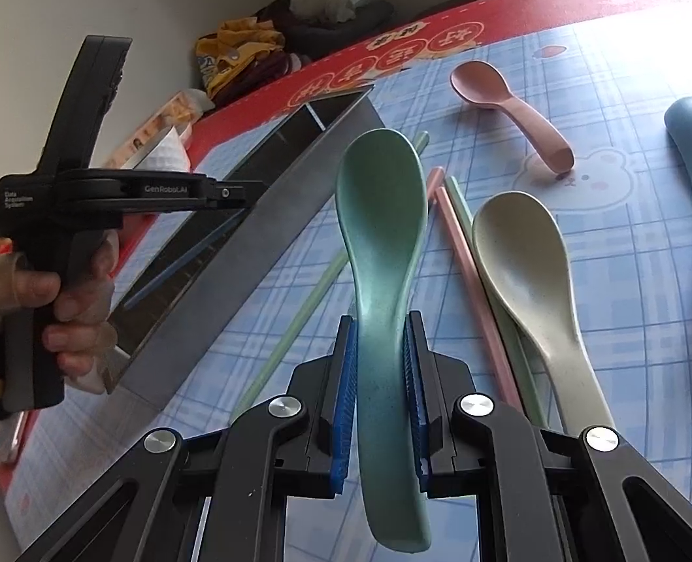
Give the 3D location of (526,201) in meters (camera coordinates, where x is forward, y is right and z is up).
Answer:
(0.157, 0.076, 0.033)

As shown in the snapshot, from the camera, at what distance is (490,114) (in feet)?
0.817

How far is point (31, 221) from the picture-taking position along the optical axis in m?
0.152

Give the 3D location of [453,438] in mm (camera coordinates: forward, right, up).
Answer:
(76, 21, -33)

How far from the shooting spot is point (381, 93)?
1.216 feet

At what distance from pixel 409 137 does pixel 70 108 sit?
232 millimetres

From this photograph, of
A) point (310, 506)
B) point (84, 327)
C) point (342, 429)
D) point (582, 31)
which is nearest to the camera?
point (342, 429)

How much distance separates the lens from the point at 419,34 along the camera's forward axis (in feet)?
1.495

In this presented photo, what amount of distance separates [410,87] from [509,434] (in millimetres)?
352

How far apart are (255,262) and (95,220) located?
0.112 metres

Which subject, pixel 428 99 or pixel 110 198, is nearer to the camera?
pixel 110 198

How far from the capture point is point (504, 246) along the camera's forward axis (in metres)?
0.157

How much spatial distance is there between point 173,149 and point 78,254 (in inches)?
15.86

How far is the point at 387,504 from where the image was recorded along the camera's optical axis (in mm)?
95

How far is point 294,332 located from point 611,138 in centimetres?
20.5

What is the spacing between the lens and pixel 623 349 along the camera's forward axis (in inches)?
4.58

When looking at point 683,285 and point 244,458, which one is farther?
point 683,285

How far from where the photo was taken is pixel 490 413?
0.077 metres

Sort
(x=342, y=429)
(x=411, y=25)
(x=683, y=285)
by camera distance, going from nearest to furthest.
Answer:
(x=342, y=429), (x=683, y=285), (x=411, y=25)

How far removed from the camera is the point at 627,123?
173 millimetres

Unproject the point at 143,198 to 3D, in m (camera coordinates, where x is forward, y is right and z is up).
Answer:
(0.171, -0.096, 0.036)

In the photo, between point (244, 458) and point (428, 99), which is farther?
point (428, 99)

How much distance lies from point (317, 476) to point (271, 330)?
0.164 m
